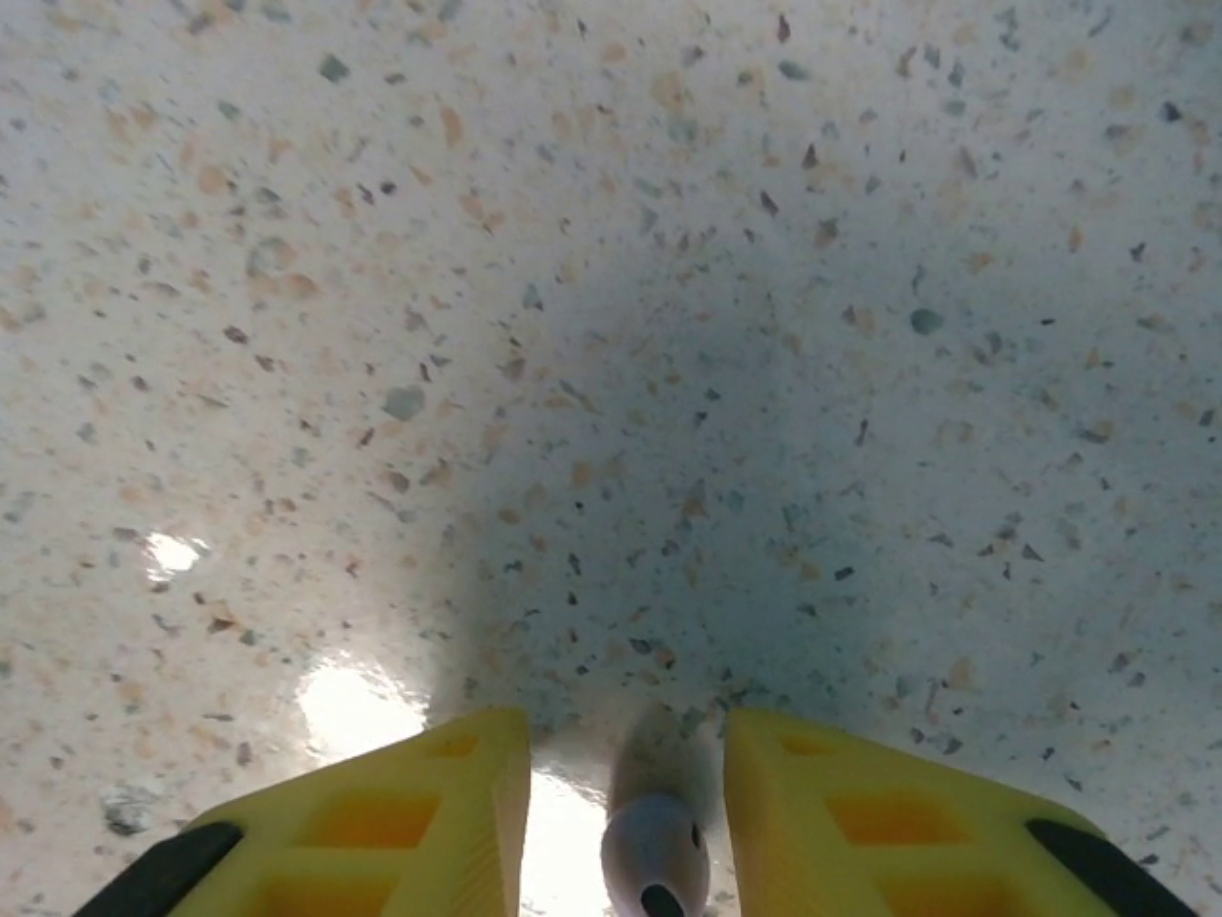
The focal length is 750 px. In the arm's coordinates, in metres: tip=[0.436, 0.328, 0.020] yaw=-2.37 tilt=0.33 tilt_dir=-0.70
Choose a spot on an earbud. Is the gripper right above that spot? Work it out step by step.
Earbud: pixel (655, 858)
Going straight down, the gripper lands at: (625, 726)
Offset right in the picture ≈ 0.004 m
Offset up in the picture ≈ -0.011 m
Picture right, in the arm's axes = (cos(yaw), sin(yaw)) = (cos(-2.37), sin(-2.37)) = (-0.717, -0.697)
Picture up, in the arm's axes = (-sin(yaw), cos(yaw)) = (0.697, -0.717)
Move = offset right × picture right + offset up × picture up = 0.004 × (-0.717, -0.697) + (-0.011) × (0.697, -0.717) = (-0.011, 0.005) m
Target = tip + move = (0.436, 0.328) + (-0.011, 0.005) = (0.425, 0.333) m
Length of the move = √((-0.011)² + 0.005²) = 0.012 m
Lined up (within 0.02 m)? 0.012 < 0.02, so yes
